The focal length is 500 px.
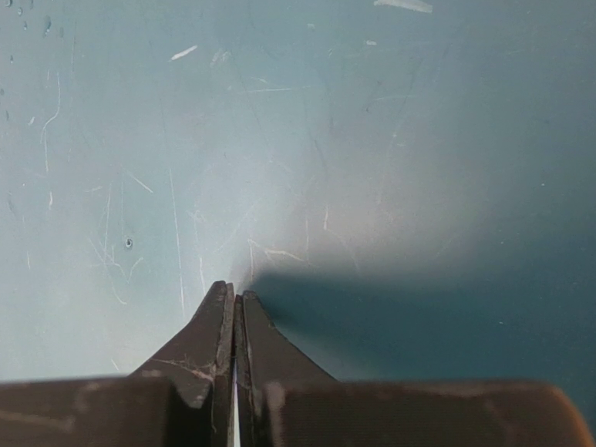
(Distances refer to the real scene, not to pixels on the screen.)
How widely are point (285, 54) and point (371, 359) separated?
0.082 m

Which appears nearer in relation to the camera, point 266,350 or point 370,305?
point 266,350

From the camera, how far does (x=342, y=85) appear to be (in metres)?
0.125

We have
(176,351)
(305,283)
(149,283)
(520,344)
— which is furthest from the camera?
(149,283)

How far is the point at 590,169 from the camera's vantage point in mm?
103

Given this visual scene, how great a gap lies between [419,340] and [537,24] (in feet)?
0.238

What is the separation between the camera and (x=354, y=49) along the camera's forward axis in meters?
0.123

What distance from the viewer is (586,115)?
0.103 metres

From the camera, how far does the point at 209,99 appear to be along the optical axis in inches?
5.64

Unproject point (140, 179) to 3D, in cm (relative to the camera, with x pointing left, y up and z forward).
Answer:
(5.2, 1.4, 16.0)

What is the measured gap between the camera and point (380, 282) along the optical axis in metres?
0.125

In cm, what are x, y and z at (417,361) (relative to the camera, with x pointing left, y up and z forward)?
(-2.9, -3.4, 12.3)

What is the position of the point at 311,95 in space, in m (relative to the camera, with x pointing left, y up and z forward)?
(-0.003, 0.033, 0.129)

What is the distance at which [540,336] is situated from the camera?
0.361 feet

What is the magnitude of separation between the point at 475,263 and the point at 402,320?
22 millimetres

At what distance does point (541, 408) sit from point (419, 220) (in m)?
0.087

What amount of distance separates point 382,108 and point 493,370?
65mm

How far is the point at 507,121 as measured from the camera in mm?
109

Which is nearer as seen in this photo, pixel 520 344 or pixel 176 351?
pixel 176 351

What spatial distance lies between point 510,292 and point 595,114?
3.9cm

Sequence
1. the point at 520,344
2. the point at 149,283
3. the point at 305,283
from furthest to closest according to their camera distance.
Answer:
the point at 149,283 > the point at 305,283 > the point at 520,344

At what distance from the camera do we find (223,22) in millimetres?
138

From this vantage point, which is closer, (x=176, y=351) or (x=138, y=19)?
(x=176, y=351)
